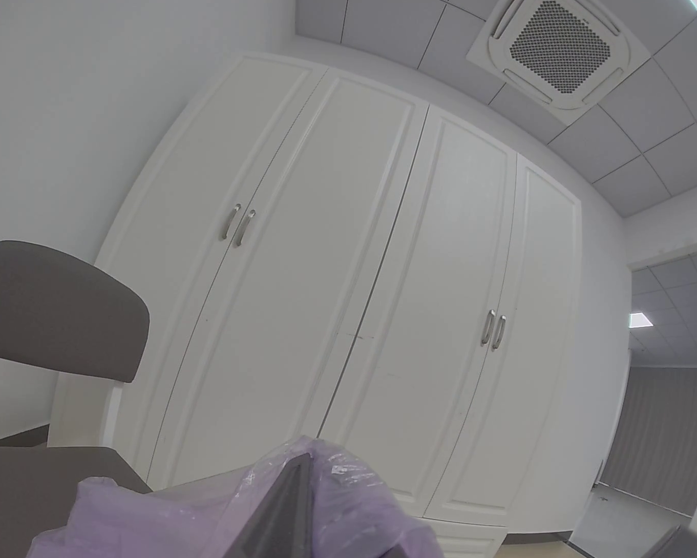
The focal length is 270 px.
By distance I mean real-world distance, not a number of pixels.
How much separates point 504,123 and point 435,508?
8.009 ft

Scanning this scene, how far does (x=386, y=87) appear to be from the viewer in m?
0.89

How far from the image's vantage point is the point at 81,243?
54.3 centimetres

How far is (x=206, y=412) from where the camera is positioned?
55.5cm

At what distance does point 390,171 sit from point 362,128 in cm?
18.2

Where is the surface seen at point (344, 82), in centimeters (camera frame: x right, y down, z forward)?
(0.4, -73.3, 89.0)

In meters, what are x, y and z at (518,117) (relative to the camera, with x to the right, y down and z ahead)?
(1.340, -1.298, 1.790)

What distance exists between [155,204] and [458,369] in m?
1.01

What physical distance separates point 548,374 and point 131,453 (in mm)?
1341

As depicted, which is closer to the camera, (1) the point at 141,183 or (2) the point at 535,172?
(1) the point at 141,183

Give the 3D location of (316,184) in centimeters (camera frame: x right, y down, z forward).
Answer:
(-8.7, -27.4, 75.8)

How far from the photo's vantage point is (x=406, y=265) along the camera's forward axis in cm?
74.9

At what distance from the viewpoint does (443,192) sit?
83.5cm

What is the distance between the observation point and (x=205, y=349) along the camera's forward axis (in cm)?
59.5

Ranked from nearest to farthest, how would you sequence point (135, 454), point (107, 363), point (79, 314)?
point (79, 314) < point (107, 363) < point (135, 454)

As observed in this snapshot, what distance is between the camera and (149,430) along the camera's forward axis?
1.670 feet

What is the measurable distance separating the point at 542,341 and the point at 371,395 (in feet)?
2.07

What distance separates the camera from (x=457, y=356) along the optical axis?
2.355 feet

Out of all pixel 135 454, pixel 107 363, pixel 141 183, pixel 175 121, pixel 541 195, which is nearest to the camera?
pixel 107 363

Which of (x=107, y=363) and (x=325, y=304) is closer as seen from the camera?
(x=107, y=363)

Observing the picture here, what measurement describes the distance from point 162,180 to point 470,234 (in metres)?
0.96

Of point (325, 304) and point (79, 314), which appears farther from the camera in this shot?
point (325, 304)

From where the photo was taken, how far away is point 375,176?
0.80 m
